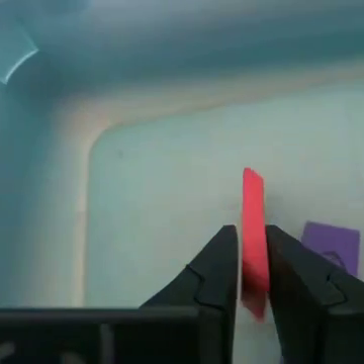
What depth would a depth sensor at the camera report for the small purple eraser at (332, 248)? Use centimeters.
10.8 cm.
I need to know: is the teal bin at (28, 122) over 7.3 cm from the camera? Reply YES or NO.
YES.
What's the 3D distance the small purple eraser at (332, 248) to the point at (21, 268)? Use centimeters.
11.4 cm.
